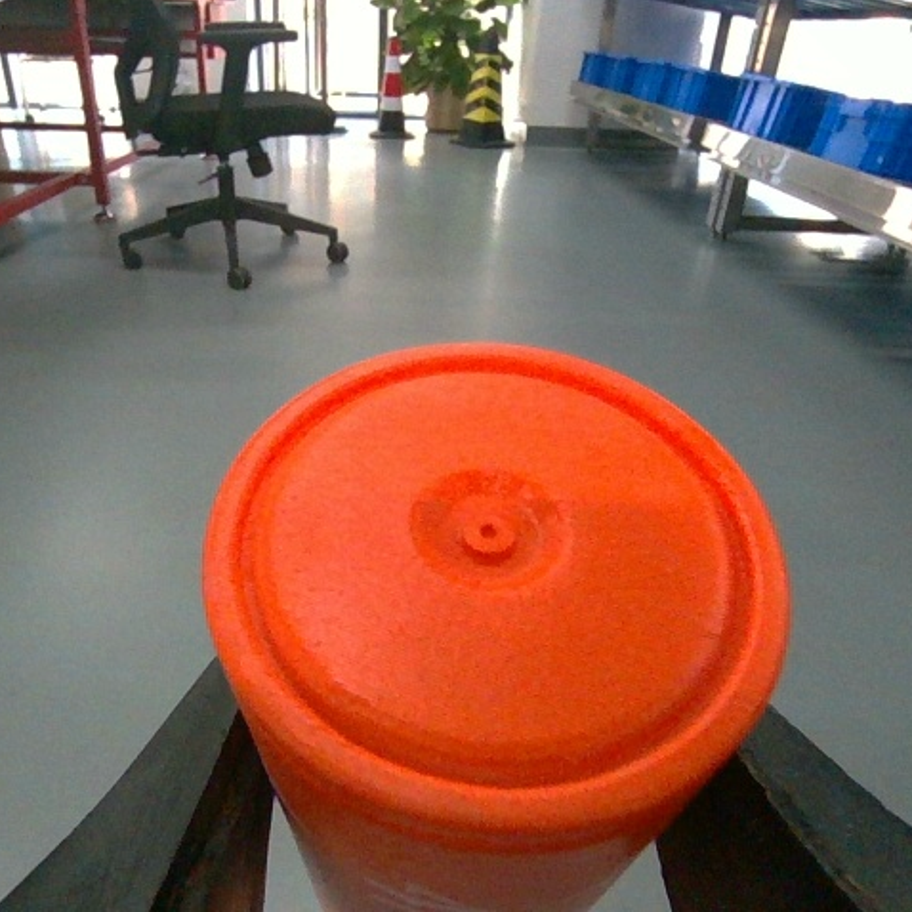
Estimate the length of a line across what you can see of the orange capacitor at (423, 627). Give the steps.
Physical size ≈ 4.7 cm
Opposite edges: (208, 627), (788, 627)
Size in the image = 788 - 208 = 580 px
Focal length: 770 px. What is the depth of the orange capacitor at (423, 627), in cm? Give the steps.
Distance from the camera = focal length · physical size / size in the image = 770 · 4.7 / 580 = 6.2 cm
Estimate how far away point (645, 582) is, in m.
0.064
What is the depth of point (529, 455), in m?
0.068
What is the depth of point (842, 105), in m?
1.719
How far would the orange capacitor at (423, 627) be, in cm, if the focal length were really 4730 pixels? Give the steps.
Distance from the camera = focal length · physical size / size in the image = 4730 · 4.7 / 580 = 38.3 cm
